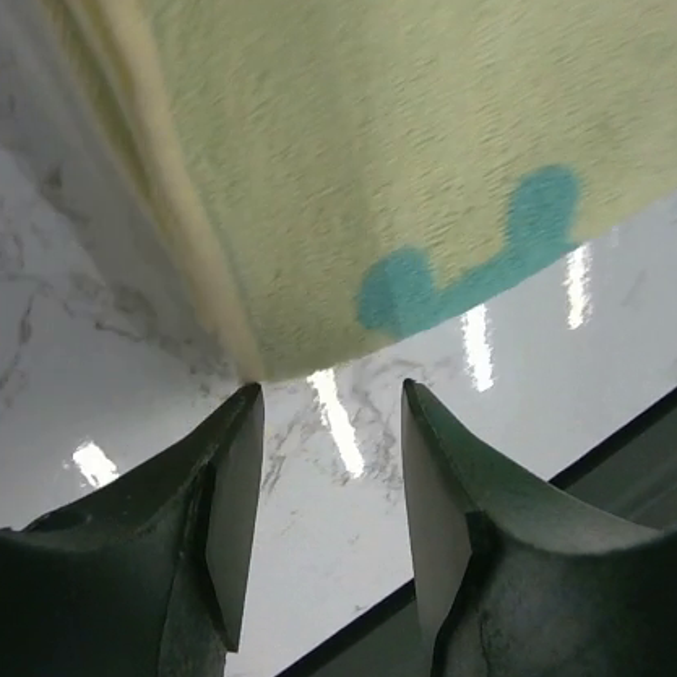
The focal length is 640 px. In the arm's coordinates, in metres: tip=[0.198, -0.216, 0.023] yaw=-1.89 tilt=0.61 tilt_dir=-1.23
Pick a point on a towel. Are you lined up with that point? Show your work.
Towel: pixel (364, 125)
Where the gripper would land if lowered vertically: (312, 380)
Offset right in the picture ≈ 0.011 m
Offset up in the picture ≈ 0.060 m
Picture right, in the arm's axes = (cos(yaw), sin(yaw)) = (cos(-1.89), sin(-1.89)) = (-0.314, -0.949)
Picture up, in the arm's axes = (-sin(yaw), cos(yaw)) = (0.949, -0.314)
Move = offset right × picture right + offset up × picture up = 0.011 × (-0.314, -0.949) + 0.060 × (0.949, -0.314) = (0.053, -0.029) m
New position = tip + move = (0.198, -0.216) + (0.053, -0.029) = (0.251, -0.245) m
Length of the move = √(0.053² + (-0.029)²) = 0.060 m
Lined up (within 0.02 m)? 0.060 ≥ 0.02, so no
